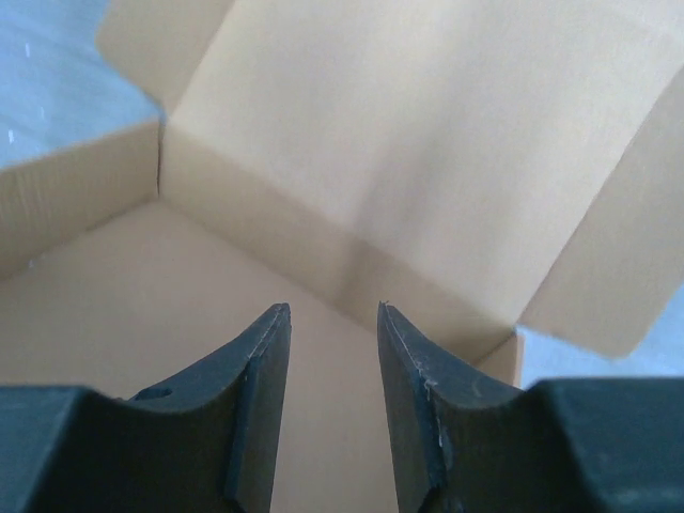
Along the camera's viewing axis, pixel 146,74 is 29.2 centimetres out.
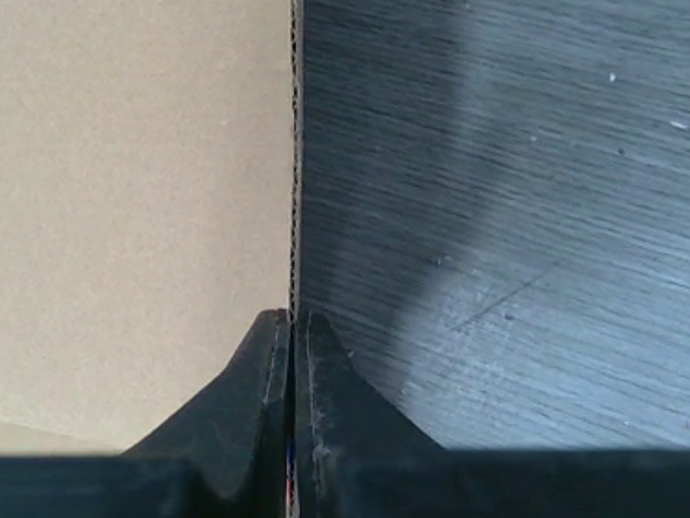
Along the camera's viewing axis, pixel 535,8 is 20.5 centimetres out.
